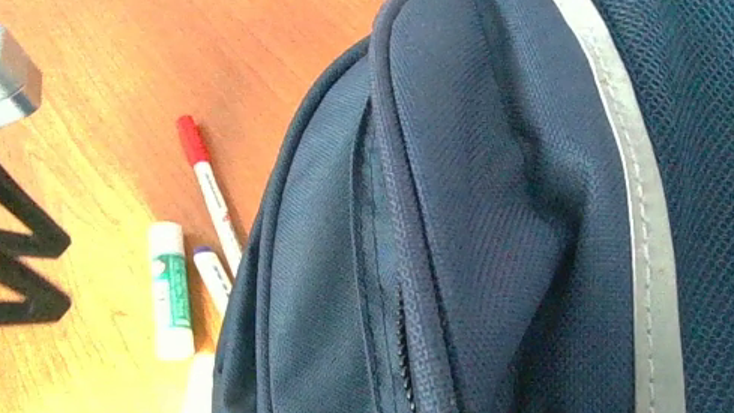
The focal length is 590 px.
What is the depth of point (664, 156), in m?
0.127
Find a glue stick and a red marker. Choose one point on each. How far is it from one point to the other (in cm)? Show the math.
Glue stick: at (167, 245), depth ≈ 34.8 cm
Red marker: at (197, 155), depth ≈ 37.6 cm
Difference in the image plane ≈ 5.9 cm
Depth difference = 37.6 − 34.8 = 2.8 cm
Distance = √(difference in the image plane² + depth difference²) = √(5.9² + 2.8²) = 6.5 cm
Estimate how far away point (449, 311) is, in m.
0.094
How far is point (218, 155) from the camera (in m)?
0.382
